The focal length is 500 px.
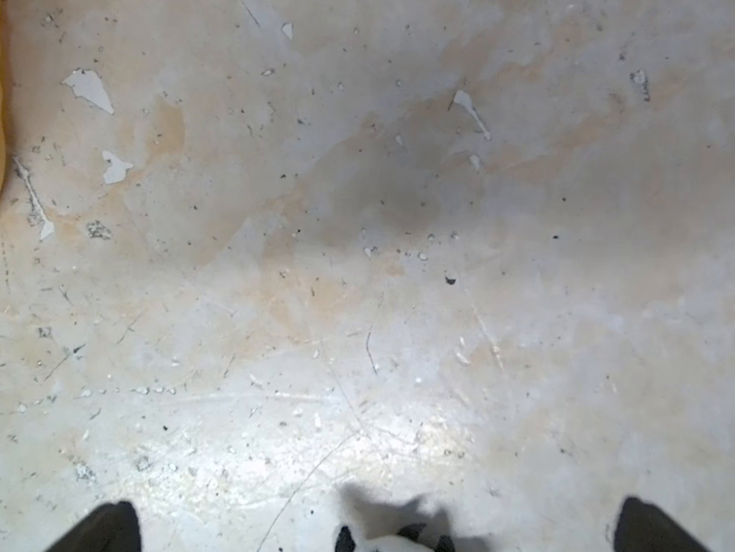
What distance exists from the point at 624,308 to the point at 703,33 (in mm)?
99

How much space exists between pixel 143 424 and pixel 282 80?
13.7cm

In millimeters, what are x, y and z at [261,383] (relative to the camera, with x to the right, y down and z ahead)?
(-42, 39, 198)

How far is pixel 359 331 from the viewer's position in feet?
0.642

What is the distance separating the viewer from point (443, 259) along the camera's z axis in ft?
0.632

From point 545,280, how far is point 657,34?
0.094m

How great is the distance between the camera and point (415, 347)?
197 millimetres

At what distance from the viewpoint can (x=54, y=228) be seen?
0.189m

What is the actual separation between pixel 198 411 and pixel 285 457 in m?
0.038

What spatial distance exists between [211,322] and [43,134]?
0.092m

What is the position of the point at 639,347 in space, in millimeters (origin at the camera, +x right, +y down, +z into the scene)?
(105, 25, 198)

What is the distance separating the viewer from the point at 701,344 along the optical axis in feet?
0.649

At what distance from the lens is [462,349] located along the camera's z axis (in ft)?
0.646

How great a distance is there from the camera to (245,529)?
0.673ft

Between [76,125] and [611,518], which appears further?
[611,518]

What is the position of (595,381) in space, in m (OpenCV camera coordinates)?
(0.088, 0.038, 0.199)

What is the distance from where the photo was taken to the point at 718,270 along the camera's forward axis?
0.194 m

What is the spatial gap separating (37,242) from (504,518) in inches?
8.25

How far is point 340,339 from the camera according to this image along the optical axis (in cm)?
19.6
